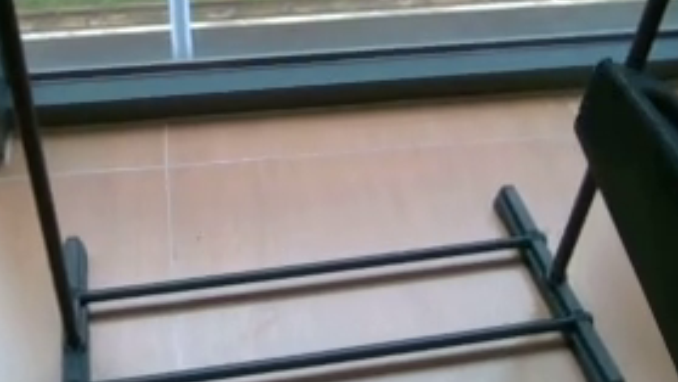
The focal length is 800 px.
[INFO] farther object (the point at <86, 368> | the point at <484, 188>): The point at <484, 188>.
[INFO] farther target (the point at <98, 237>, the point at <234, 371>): The point at <98, 237>.
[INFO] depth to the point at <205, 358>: 692 mm.
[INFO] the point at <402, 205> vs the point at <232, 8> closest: The point at <402, 205>.
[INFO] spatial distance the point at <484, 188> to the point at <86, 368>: 455 mm.
